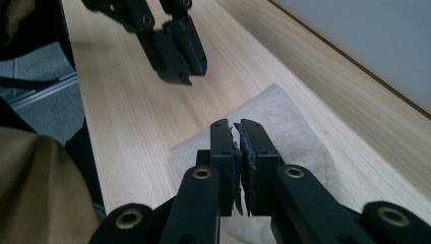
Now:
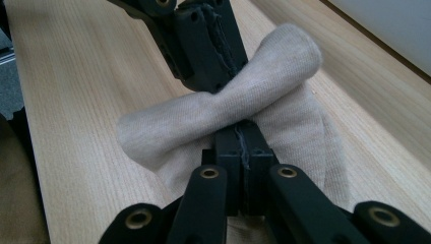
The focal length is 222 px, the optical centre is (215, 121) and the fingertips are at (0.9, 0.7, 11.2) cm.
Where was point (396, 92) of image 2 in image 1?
[403, 131]
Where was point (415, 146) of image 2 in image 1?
[420, 182]
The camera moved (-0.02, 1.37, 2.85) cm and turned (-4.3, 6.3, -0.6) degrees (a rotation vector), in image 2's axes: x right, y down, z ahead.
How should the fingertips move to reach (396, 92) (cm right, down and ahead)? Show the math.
Same point in image 1: (403, 131)
Lens distortion: small
Without the rotation = (403, 131) rotated by (4.3, -6.3, 0.6) degrees = (364, 116)
Parallax in x = 364 − 396 = -32 px
Pixels from centre = 364 − 215 = 149 px
Depth = (focal length × move right − pixels from centre × move ahead) / parallax = (222 × (-0.02) − 149 × 2.85) / (-32) = (-4.44 − 424.65) / (-32) = -429.09 / (-32) = 13.4 cm
Right of the camera ≈ 11.1 cm
Down from the camera ≈ -1.8 cm
From the fingertips = (right, down, depth) − fingertips = (11.1, -1.8, 13.4) − (0.9, 0.7, 11.2) = (10.2, -2.5, 2.2) cm
Between the fingers? no
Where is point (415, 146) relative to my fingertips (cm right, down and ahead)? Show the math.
Same point in image 1: (420, 182)
Lens distortion: small
Without the rotation = (420, 182) rotated by (4.3, -6.3, 0.6) degrees = (375, 162)
Parallax in x = 375 − 415 = -40 px
Pixels from centre = 375 − 215 = 160 px
Depth = (focal length × move right − pixels from centre × move ahead) / parallax = (222 × (-0.02) − 160 × 2.85) / (-40) = (-4.44 − 456) / (-40) = -460.44 / (-40) = 11.5 cm
Right of the camera = (x − centre x) × depth / focal length = (415 − 215) × 11.5 / 222 = 10.4 cm
Down from the camera = (y − centre y) × depth / focal length = (146 − 121) × 11.5 / 222 = 1.3 cm
From the fingertips = (right, down, depth) − fingertips = (10.4, 1.3, 11.5) − (0.9, 0.7, 11.2) = (9.5, 0.6, 0.3) cm
Between the fingers? no
